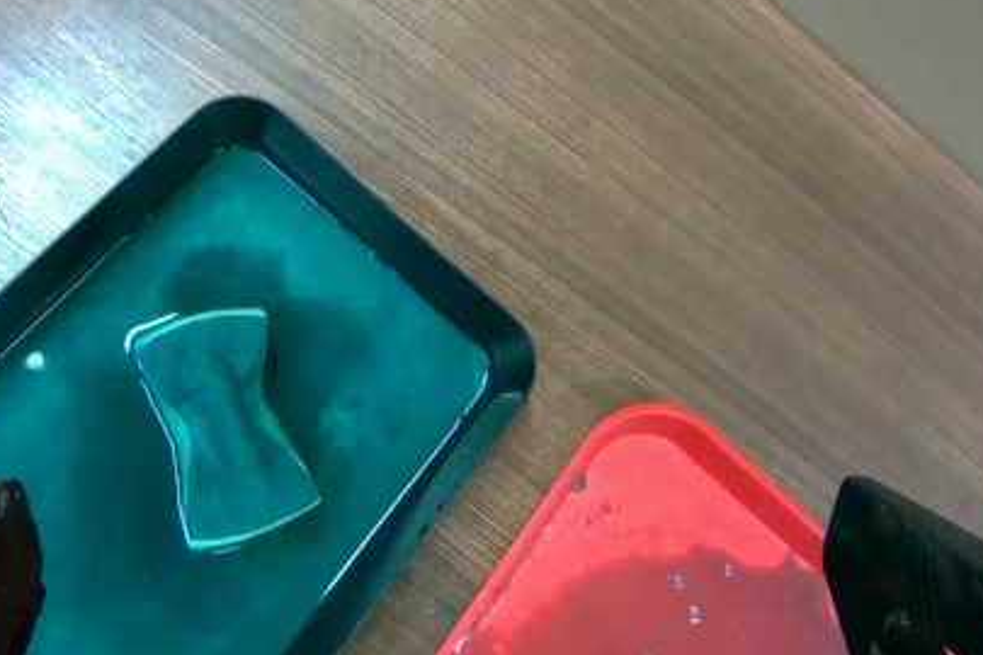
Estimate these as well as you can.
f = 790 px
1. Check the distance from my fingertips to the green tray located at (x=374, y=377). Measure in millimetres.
269
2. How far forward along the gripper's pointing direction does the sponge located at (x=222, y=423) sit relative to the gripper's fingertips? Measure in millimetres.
178
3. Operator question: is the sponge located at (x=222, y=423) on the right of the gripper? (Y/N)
N
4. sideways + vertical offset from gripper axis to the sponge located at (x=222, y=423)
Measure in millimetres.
left by 84 / down by 129
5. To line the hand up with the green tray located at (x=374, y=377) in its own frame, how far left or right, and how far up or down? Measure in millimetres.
left by 28 / down by 141
